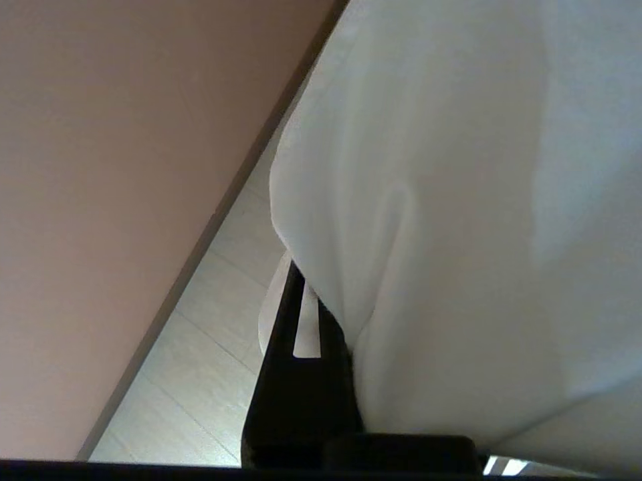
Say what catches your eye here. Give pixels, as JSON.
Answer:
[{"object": "duvet", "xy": [475, 234]}, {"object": "pinkish wall", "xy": [41, 201]}]

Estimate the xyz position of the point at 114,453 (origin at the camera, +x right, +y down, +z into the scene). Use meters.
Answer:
(-0.637, 0.656, 1.298)

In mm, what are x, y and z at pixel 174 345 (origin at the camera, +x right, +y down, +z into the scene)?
(-436, 311, 1272)

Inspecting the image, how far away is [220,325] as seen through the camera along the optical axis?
1.213 metres

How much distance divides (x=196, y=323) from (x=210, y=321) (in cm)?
5.5

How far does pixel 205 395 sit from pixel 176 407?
114 millimetres

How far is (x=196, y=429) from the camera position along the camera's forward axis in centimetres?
119.2

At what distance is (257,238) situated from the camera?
1197 millimetres

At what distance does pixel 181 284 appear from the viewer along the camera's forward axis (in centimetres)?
127.4

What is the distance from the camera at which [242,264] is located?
3.961 ft

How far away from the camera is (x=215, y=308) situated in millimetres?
1229

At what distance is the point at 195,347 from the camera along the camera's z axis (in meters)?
1.239

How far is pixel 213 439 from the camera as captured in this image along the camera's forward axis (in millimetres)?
1163
